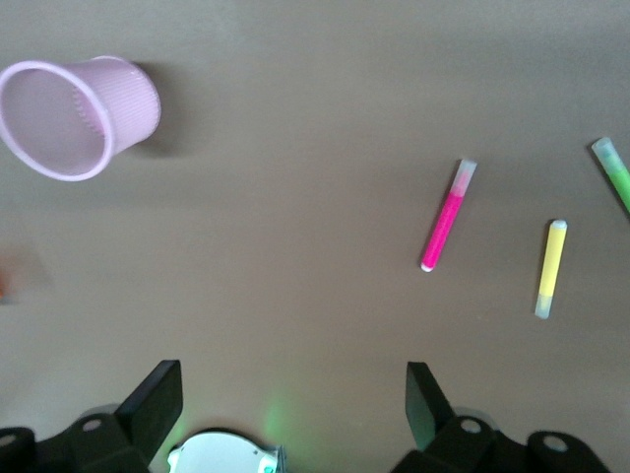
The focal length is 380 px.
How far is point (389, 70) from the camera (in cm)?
35.0
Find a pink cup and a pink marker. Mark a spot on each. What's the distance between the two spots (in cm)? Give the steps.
Pink cup: pixel (71, 115), depth ~ 36.4 cm
Pink marker: pixel (467, 167), depth ~ 38.5 cm
Offset in the image plane ~ 39.1 cm
Depth offset = 38.5 - 36.4 = 2.1 cm
Distance = sqrt(offset in the image plane**2 + depth offset**2) = sqrt(39.1**2 + 2.1**2) = 39.2 cm
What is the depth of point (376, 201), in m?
0.415
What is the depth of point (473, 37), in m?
0.333
